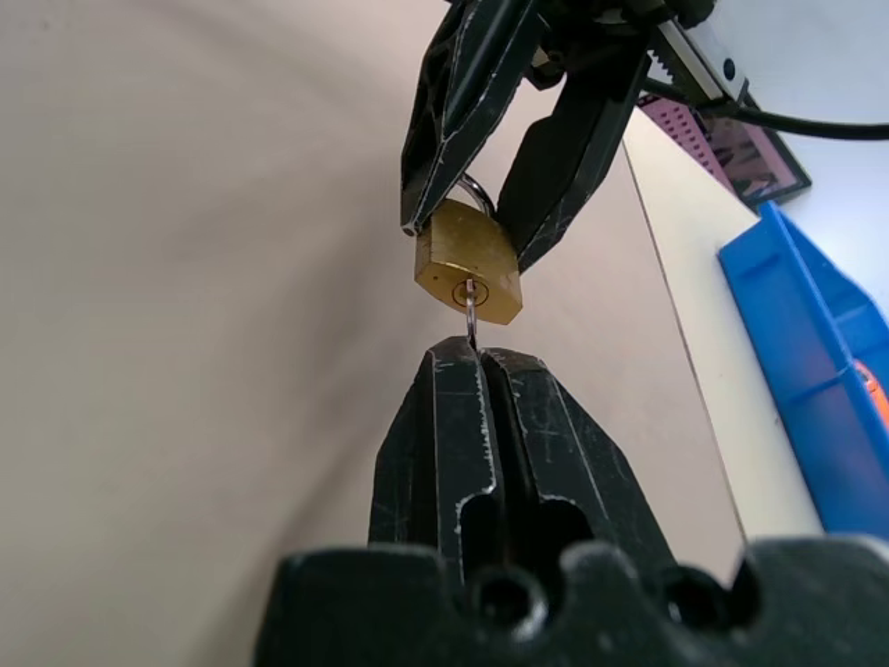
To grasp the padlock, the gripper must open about 2.7 cm.
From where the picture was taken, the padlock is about 12.8 cm away.
